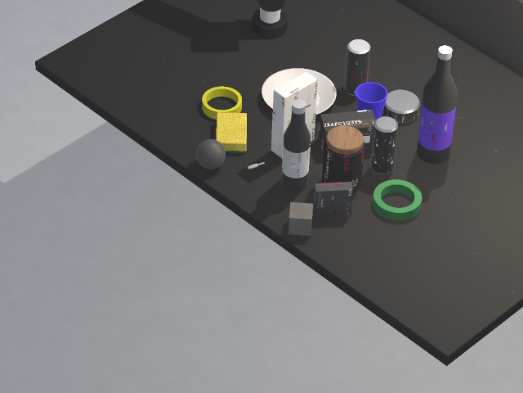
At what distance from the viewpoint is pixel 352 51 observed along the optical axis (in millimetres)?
4691

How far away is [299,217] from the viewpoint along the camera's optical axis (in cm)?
439.9

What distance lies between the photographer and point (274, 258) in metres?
5.316

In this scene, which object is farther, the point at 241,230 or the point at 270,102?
the point at 241,230

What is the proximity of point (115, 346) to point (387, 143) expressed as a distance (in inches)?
38.76

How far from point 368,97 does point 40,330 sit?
1060mm

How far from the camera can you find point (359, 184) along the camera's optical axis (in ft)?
14.869

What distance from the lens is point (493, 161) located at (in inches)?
182.05

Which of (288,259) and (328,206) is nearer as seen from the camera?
(328,206)

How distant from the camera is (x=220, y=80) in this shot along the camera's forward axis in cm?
480.5

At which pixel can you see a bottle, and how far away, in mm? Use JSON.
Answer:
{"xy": [296, 150], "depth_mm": 4448}

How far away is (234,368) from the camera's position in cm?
502.9

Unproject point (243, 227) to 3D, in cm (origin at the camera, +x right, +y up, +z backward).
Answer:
(-4.7, -8.1, -539.8)

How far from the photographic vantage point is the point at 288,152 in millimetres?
4462

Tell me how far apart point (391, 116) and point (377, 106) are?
0.072 meters

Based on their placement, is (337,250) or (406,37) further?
(406,37)

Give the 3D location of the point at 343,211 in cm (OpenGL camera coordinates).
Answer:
(18.1, -3.3, -447.5)

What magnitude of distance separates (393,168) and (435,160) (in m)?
0.100
